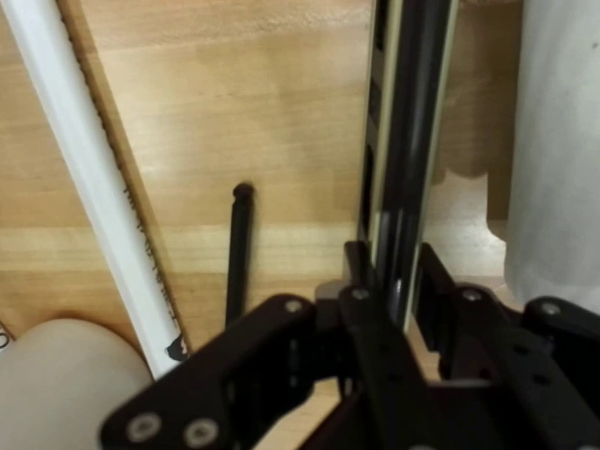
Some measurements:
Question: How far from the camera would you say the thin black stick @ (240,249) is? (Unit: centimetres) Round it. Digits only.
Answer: 21

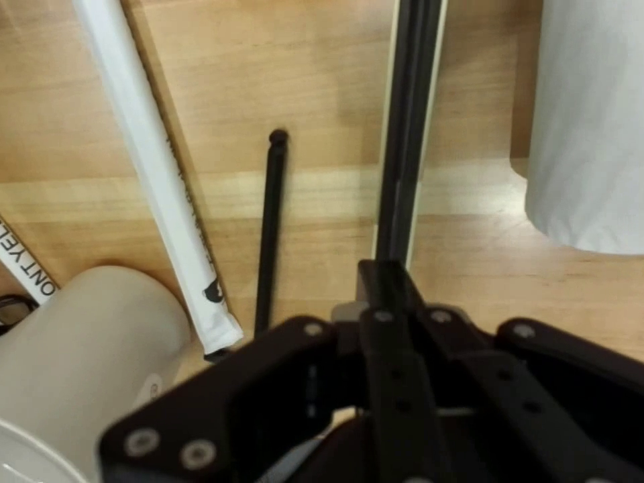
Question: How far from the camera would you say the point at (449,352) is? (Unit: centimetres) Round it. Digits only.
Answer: 11

